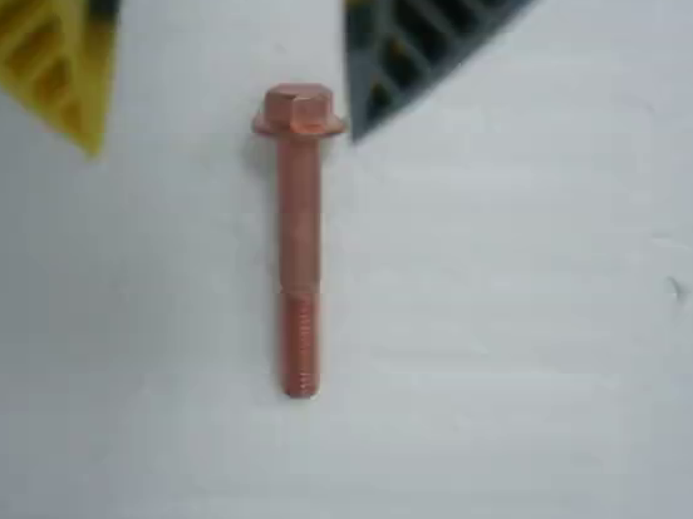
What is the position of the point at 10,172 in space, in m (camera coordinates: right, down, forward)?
(-0.108, -0.028, 0.178)

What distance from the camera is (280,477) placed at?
0.643ft

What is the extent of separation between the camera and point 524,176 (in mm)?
196

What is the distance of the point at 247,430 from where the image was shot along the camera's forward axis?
0.641 ft

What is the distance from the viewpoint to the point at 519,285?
7.78 inches

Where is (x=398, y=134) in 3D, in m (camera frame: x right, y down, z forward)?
(0.017, -0.042, 0.191)

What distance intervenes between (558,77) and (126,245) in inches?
6.04

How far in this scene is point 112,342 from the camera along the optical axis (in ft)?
0.62

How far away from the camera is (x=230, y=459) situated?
0.20 m

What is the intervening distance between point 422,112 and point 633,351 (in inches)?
4.26

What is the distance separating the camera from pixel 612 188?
0.646ft

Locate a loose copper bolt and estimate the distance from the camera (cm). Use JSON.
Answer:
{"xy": [298, 255], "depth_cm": 17.9}

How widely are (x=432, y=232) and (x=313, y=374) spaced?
0.06 metres

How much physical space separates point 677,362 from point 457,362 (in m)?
0.07

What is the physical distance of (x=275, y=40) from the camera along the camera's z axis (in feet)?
0.60
